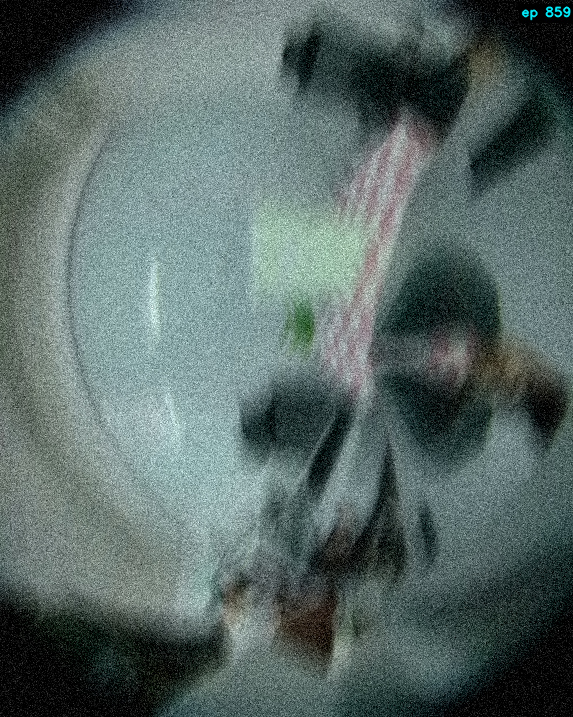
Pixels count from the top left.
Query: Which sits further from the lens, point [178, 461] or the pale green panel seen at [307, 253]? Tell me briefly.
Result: Looks like point [178, 461].
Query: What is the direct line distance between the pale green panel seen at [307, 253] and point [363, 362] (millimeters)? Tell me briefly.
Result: Best guess: 350 mm.
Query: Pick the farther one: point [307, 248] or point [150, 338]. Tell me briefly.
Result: The more distant is point [150, 338].
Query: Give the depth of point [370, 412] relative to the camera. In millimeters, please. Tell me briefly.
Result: Approximately 102 mm.
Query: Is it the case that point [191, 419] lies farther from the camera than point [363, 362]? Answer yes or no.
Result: Yes
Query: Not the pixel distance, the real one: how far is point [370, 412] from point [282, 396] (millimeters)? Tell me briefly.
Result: 748 mm
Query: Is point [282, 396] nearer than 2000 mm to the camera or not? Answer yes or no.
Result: Yes
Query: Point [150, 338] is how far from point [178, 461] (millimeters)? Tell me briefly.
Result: It comes to 903 mm.
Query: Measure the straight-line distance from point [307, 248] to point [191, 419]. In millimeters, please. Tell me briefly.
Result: It comes to 1070 mm.
